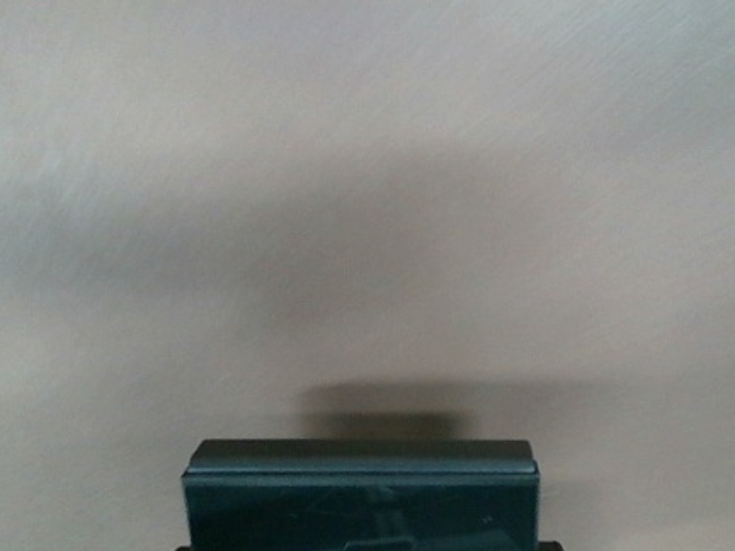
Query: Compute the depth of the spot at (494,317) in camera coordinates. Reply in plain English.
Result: Estimated at 16.1 centimetres.
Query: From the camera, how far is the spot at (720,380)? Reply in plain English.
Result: Looks like 15.9 centimetres.
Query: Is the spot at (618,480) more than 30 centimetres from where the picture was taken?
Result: no
